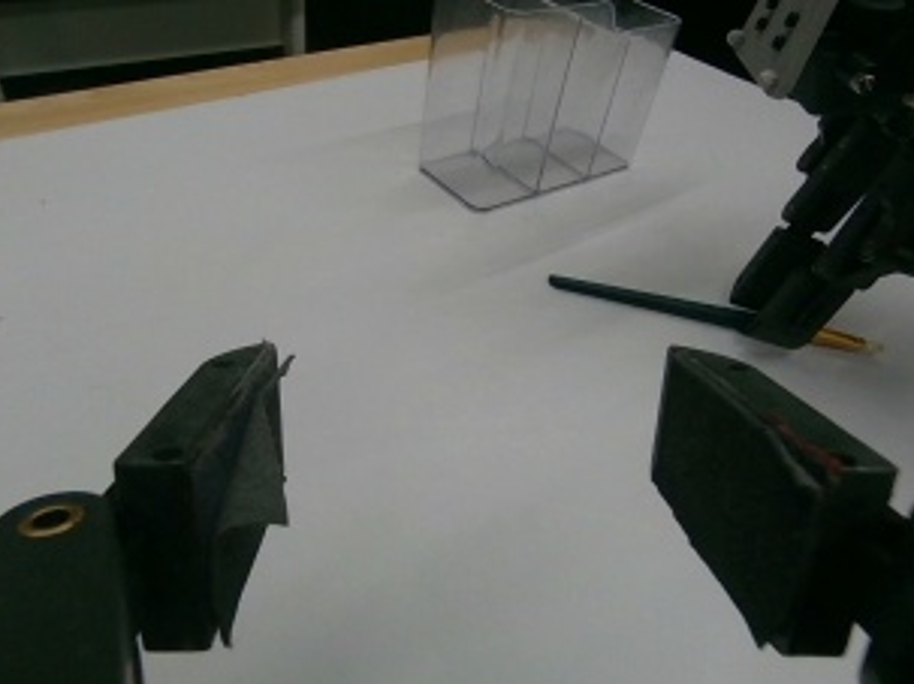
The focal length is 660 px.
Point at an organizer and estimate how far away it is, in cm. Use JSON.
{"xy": [544, 100], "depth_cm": 36.9}
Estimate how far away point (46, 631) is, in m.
0.055
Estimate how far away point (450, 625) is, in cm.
21.4
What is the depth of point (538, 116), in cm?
37.7
